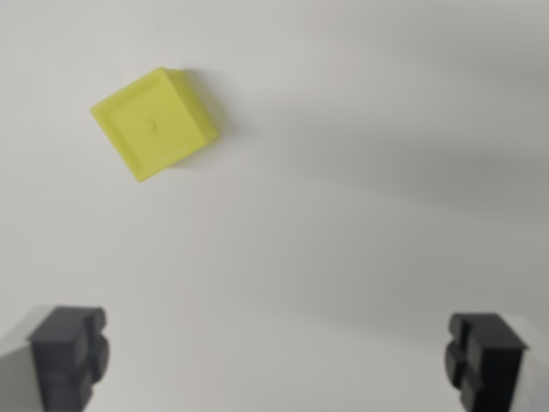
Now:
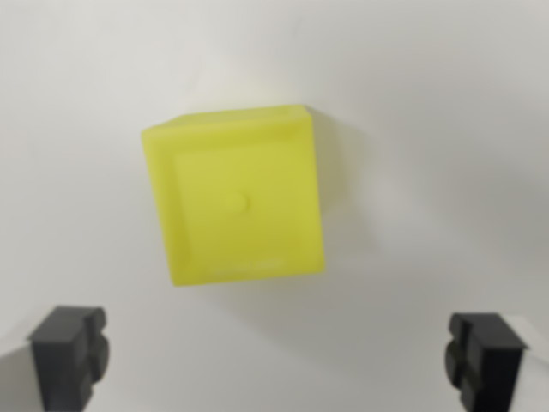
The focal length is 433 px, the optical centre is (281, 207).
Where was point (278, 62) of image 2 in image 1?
[159, 53]
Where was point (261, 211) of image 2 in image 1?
[162, 126]
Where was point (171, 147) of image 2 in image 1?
[106, 111]
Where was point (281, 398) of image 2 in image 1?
[252, 252]
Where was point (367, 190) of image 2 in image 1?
[240, 103]
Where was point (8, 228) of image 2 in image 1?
[60, 207]
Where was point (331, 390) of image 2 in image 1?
[278, 235]
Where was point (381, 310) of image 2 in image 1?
[283, 173]
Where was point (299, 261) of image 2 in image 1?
[193, 144]
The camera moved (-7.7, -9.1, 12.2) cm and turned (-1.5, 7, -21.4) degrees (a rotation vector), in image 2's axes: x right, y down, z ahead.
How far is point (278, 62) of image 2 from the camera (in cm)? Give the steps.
In image 1: (159, 53)
Lens distortion: small
With the camera's turn undone = (159, 53) rotated by (1.5, -7, 21.4) degrees = (170, -11)
Parallax in x = 170 − 278 = -108 px
Pixels from centre = 170 − 281 = -111 px
Depth = (focal length × move right − pixels from centre × move ahead) ÷ parallax = (433 × (-7.7) − (-111) × 12.2) ÷ (-108) = (-3334.1 − (-1354.2)) ÷ (-108) = -1979.9 ÷ (-108) = 18.3 cm
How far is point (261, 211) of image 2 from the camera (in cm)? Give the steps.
In image 1: (162, 126)
Lens distortion: small
With the camera's turn undone = (162, 126) rotated by (1.5, -7, 21.4) degrees = (145, 62)
Parallax in y = 62 − 211 = -149 px
Pixels from centre = 62 − 207 = -145 px
Depth = (focal length × move down − pixels from centre × move ahead) ÷ parallax = (433 × (-9.1) − (-145) × 12.2) ÷ (-149) = (-3940.3 − (-1769)) ÷ (-149) = -2171.3 ÷ (-149) = 14.6 cm
